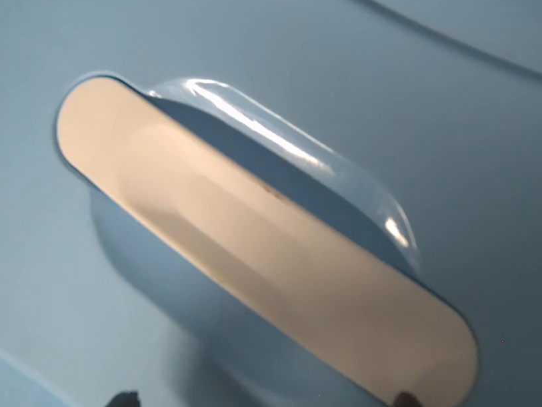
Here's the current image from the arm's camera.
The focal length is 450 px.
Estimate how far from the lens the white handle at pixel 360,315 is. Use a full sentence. From the viewpoint of this photo, the white handle at pixel 360,315 is 9.6 centimetres away.
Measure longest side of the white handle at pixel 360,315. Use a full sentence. The real-world length of the white handle at pixel 360,315 comes to approximately 11.2 centimetres.
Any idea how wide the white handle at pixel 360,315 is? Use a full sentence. The width of the white handle at pixel 360,315 is 2.4 centimetres.
